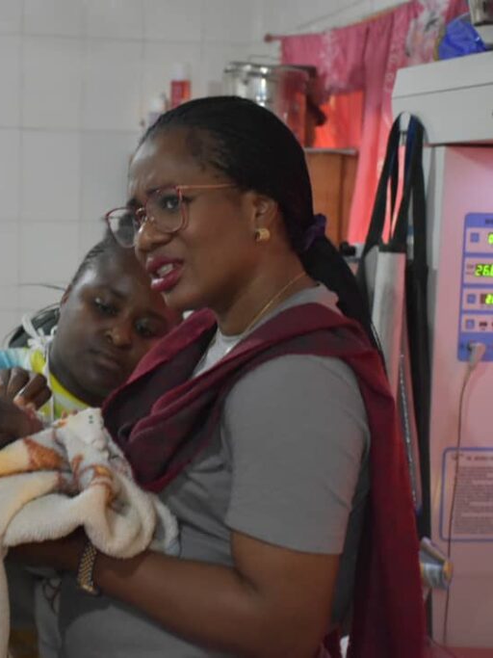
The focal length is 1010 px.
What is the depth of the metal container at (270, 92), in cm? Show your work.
Edges: (229, 62), (318, 125)
True size: about 33.5 cm
Size in the image = sqrt((318 - 229)^2 + (125 - 62)^2) = 109 px
Distance = focal length * true size / size in the image = 1010 * 33.5 / 109 = 310.4 cm
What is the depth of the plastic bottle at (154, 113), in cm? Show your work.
Edges: (168, 99), (143, 124)
True size: about 13.0 cm
Size in the image = sqrt((168 - 143)^2 + (124 - 99)^2) = 35 px
Distance = focal length * true size / size in the image = 1010 * 13.0 / 35 = 375.1 cm
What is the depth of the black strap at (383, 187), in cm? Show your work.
Edges: (400, 115), (369, 251)
True size: about 25.6 cm
Size in the image = sqrt((400 - 369)^2 + (251 - 115)^2) = 139 px
Distance = focal length * true size / size in the image = 1010 * 25.6 / 139 = 186.0 cm
